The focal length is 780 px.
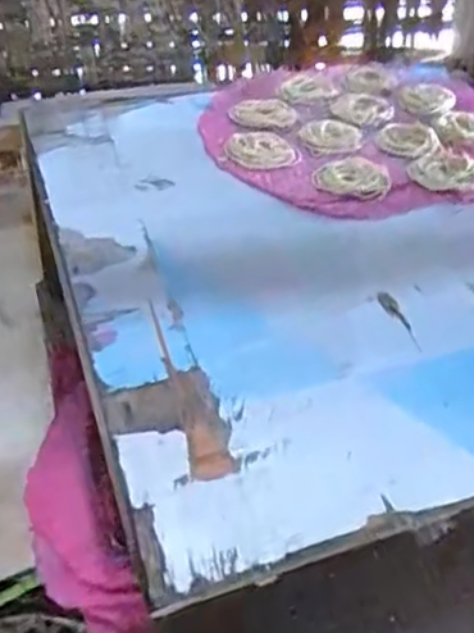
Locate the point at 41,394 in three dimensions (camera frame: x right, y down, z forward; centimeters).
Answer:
(-29.6, 11.4, 122.9)

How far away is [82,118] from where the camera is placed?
0.804 metres

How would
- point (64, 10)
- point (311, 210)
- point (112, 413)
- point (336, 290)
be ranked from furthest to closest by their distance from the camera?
point (64, 10) > point (311, 210) > point (336, 290) > point (112, 413)

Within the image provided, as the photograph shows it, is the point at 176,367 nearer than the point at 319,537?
No

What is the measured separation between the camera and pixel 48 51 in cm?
107.3

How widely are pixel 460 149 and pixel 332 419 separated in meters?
0.387

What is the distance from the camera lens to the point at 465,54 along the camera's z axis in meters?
1.176

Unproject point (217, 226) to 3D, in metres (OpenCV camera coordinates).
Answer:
(-0.018, -0.080, 0.688)

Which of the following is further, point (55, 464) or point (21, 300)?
point (21, 300)

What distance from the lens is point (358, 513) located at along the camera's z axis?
46.1cm

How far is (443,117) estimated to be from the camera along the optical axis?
84.4 cm

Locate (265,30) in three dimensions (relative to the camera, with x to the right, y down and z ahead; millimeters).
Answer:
(42, -425, 1113)

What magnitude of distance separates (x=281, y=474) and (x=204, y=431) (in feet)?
0.186

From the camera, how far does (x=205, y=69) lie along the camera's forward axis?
111.6cm

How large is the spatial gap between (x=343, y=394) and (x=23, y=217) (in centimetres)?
69.3

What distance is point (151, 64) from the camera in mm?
1106

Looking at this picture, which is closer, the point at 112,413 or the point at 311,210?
the point at 112,413

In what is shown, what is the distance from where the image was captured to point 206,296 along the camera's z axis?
0.610 m

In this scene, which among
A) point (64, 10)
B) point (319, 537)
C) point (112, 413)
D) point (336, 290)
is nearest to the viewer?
point (319, 537)

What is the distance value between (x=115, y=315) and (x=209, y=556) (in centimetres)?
20.6

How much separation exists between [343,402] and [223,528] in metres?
0.122

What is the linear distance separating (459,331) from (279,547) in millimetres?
230

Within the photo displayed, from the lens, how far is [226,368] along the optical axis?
0.551 meters
